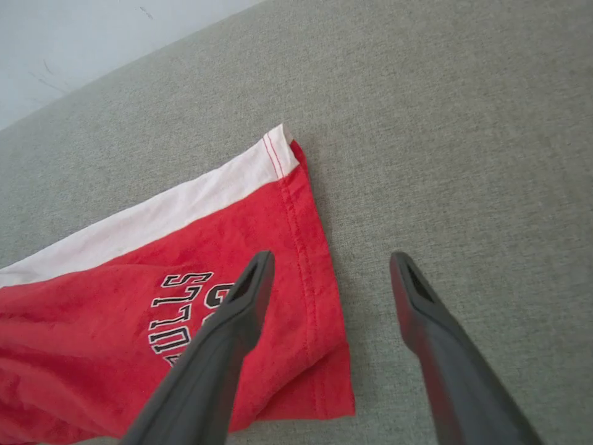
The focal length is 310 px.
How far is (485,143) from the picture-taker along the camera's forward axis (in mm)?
161

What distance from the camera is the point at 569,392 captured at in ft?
0.367

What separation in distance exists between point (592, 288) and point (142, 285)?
9.19 inches

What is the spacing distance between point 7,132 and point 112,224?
371 millimetres

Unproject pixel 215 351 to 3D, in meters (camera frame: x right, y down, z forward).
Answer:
(-0.018, 0.030, 0.073)

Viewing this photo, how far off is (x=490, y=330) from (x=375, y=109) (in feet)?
0.480

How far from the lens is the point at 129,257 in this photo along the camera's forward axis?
218 millimetres

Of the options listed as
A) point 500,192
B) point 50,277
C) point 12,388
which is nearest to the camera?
point 500,192

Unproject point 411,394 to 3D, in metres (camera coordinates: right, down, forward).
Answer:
(0.055, 0.083, 0.141)

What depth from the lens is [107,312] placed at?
7.50 inches

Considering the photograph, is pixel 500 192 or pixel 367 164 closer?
pixel 500 192

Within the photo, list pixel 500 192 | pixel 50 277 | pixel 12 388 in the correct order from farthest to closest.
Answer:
pixel 50 277 > pixel 12 388 > pixel 500 192

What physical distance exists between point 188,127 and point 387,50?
0.558ft

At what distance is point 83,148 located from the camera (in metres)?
0.325

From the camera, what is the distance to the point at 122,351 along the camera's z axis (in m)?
0.173

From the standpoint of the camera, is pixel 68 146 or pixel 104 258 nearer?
pixel 104 258

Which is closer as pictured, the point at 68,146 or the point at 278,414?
the point at 278,414

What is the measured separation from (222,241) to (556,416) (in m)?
0.183

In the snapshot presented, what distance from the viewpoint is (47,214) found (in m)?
0.297

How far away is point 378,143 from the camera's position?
0.186 m

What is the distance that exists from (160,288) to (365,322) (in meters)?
0.118

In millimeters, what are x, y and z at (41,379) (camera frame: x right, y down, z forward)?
(-151, 93, 192)

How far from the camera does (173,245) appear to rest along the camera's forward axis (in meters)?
0.202
